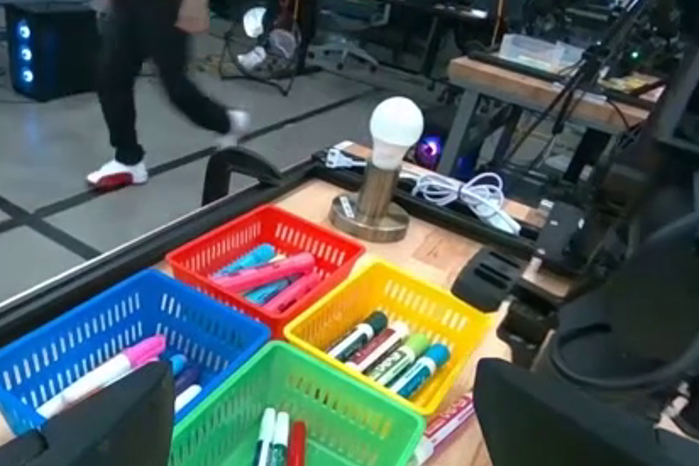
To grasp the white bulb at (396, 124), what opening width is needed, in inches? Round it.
Roughly 2 inches

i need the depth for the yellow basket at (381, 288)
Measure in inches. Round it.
Roughly 20 inches

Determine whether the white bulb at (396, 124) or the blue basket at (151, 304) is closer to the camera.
The blue basket

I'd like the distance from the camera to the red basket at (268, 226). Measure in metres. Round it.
Roughly 0.55 metres

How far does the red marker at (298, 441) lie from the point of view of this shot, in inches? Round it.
Roughly 14 inches

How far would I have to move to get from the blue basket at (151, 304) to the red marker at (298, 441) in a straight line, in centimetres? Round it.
Roughly 15 centimetres

